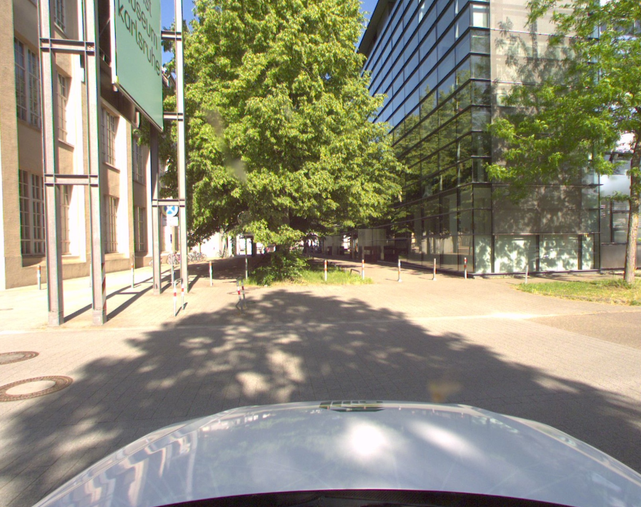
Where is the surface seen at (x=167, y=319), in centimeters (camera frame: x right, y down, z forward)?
(-339, 147, 902)

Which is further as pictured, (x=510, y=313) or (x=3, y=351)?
(x=510, y=313)

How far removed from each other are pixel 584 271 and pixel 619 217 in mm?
3656

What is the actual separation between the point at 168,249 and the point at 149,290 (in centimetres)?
2651

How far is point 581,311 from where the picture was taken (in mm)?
9530

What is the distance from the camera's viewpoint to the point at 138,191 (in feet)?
102

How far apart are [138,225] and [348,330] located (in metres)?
28.6

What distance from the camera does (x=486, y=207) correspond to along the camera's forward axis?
64.2 ft

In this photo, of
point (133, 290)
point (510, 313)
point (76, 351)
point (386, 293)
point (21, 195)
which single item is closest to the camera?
point (76, 351)

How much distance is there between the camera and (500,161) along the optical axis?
16.0 meters

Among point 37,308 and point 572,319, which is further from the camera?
point 37,308

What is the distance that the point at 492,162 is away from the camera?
44.3 ft

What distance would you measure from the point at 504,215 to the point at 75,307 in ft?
51.2

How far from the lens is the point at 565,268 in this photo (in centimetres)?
1670

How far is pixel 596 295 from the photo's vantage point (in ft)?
36.5

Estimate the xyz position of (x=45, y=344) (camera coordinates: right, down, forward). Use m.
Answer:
(-4.61, 1.52, 6.90)

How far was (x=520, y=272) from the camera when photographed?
16330 mm

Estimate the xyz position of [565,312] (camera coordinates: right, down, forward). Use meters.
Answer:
(6.29, 1.49, 9.48)

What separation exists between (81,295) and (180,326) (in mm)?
6278

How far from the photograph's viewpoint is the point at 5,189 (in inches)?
586

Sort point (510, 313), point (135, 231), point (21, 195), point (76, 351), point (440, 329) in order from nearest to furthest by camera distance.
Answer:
point (76, 351) < point (440, 329) < point (510, 313) < point (21, 195) < point (135, 231)

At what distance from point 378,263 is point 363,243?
6.51 m
